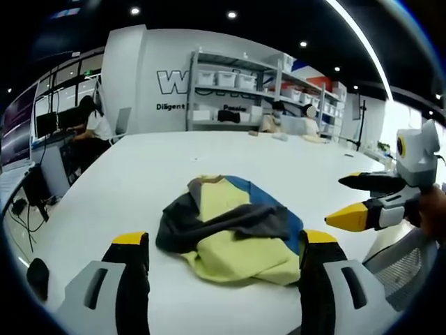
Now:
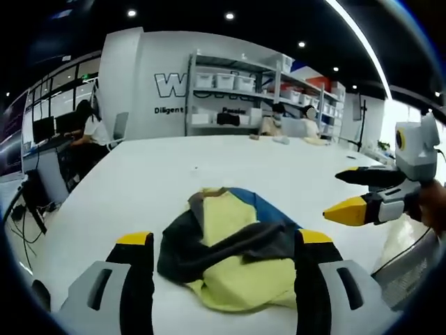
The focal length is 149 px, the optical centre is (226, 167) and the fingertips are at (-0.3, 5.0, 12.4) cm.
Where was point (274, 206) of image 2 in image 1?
[268, 194]
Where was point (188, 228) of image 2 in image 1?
[186, 207]
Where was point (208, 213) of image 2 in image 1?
[205, 195]
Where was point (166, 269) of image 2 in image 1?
[164, 242]
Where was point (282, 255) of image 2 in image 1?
[272, 234]
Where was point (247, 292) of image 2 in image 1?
[237, 264]
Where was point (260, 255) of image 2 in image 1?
[251, 233]
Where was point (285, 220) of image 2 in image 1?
[277, 205]
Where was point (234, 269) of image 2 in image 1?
[226, 243]
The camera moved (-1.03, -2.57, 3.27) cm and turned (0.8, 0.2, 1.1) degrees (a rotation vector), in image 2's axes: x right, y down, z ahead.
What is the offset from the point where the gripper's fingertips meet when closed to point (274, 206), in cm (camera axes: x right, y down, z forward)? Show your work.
In image 1: (268, 194)
Lens distortion: too large to triangulate
Estimated depth ~ 34.7 cm
Right of the camera ~ 12.1 cm
Down from the camera ~ 9.8 cm
Offset = (right, down, depth) - fingertips = (12.1, 9.8, 34.7) - (-0.3, 5.0, 12.4) = (12.4, 4.8, 22.3) cm
Is that point where the fingertips would close? no
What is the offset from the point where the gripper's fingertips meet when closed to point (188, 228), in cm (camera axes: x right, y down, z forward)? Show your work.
In image 1: (186, 207)
Lens distortion: too large to triangulate
Estimated depth ~ 24.3 cm
Right of the camera ~ -6.7 cm
Down from the camera ~ 10.8 cm
Offset = (right, down, depth) - fingertips = (-6.7, 10.8, 24.3) - (-0.3, 5.0, 12.4) = (-6.4, 5.8, 11.9) cm
Is that point where the fingertips would close? no
